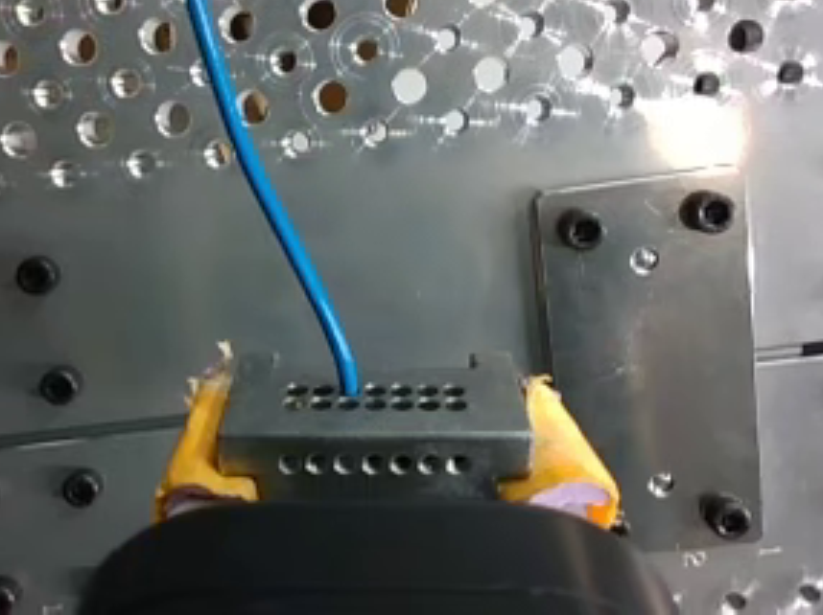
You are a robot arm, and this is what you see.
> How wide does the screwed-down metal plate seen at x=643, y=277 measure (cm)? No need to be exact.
5 cm
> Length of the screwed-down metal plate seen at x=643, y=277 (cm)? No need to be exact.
10 cm
